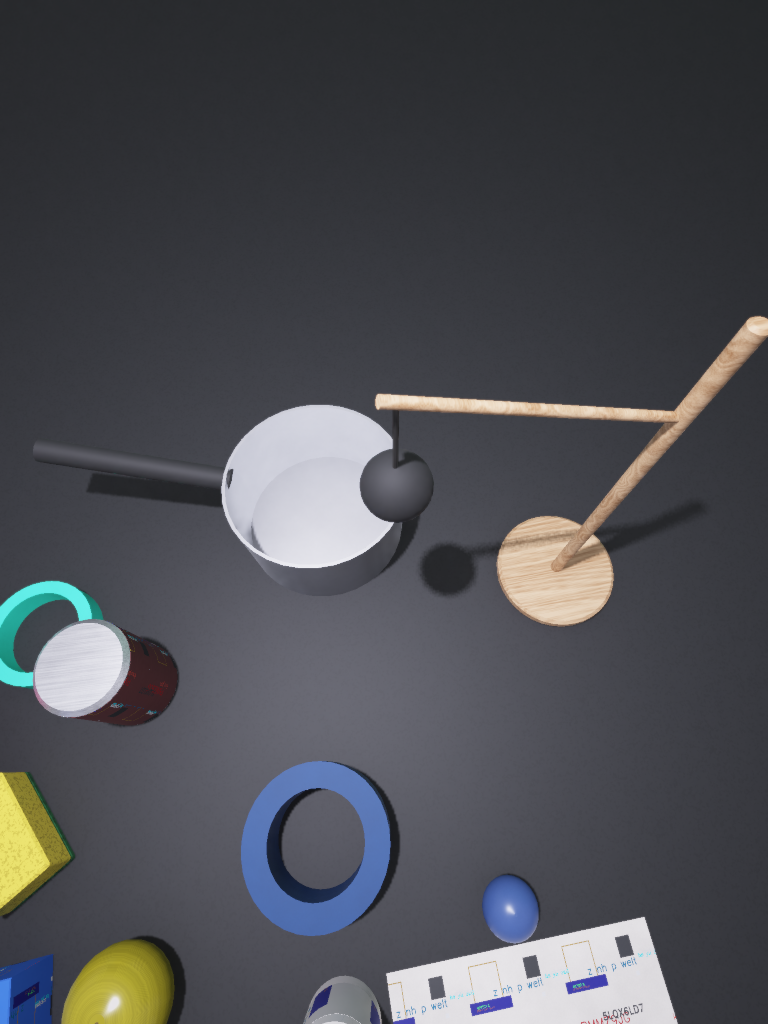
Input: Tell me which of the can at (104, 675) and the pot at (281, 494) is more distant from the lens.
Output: Checking the can at (104, 675) against the pot at (281, 494), the farther from the camera turns out to be the pot.
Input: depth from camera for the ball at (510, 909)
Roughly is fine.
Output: The estimated depth of the ball at (510, 909) from the camera is 40 centimeters.
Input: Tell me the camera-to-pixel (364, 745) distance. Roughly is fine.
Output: Pixel (364, 745) sits 49 centimeters from the camera.
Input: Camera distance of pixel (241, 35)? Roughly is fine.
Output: The distance from the camera to pixel (241, 35) is 100 centimeters.
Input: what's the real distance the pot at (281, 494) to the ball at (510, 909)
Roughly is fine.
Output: As the crow flies, the pot at (281, 494) to the ball at (510, 909) is 42 centimeters.
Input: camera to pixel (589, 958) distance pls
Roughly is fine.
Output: Seen from the camera, pixel (589, 958) lies at a depth of 42 centimeters.
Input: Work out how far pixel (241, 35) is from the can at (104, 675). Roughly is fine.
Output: The vector from pixel (241, 35) to the can at (104, 675) has a length of 118 centimeters.
